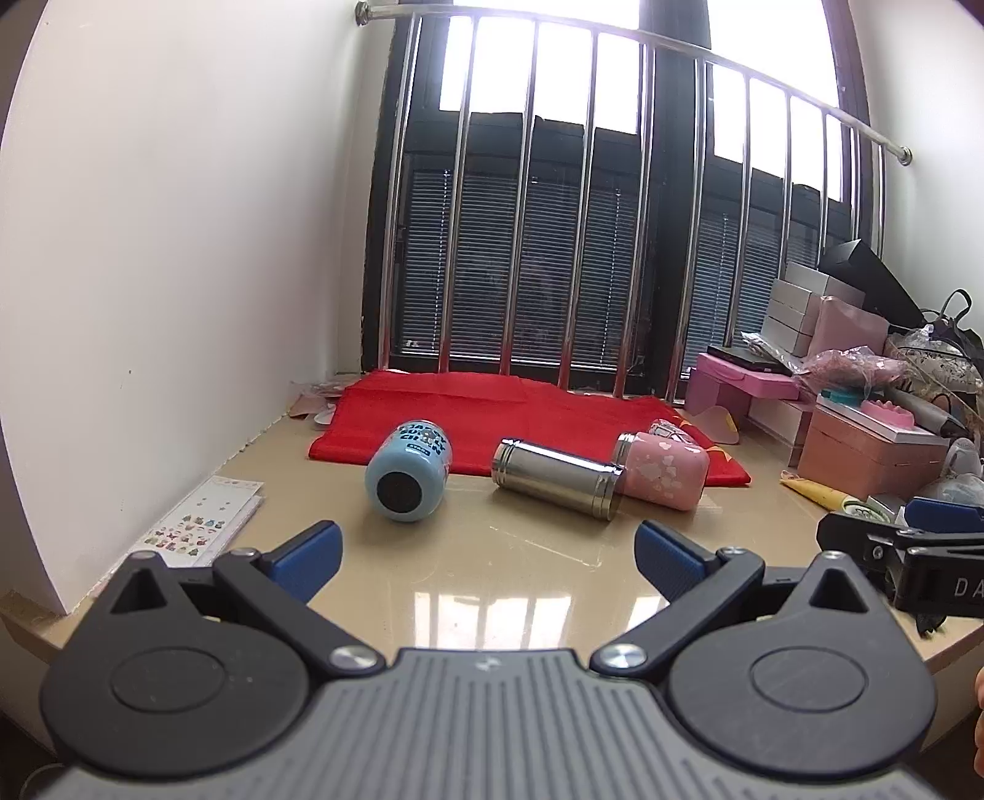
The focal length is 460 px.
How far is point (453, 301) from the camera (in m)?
0.96
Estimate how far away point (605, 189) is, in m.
0.99
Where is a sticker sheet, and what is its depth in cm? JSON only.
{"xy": [197, 520], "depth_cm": 40.5}
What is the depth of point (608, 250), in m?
1.04
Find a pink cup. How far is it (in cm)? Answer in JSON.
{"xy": [662, 469], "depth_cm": 51.9}
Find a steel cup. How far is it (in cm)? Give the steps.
Location: (556, 479)
Edge pixels: (549, 502), (562, 453)
Size in pixels = sqrt((562 - 549)^2 + (502 - 453)^2) = 51 px
True size ≈ 5.8 cm
Distance = focal length * true size / size in pixels = 460 * 5.8 / 51 = 52.3 cm
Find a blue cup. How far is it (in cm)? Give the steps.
Location: (408, 472)
Edge pixels: (377, 449), (444, 492)
Size in pixels = sqrt((444 - 377)^2 + (492 - 449)^2) = 80 px
True size ≈ 8.1 cm
Distance = focal length * true size / size in pixels = 460 * 8.1 / 80 = 46.6 cm
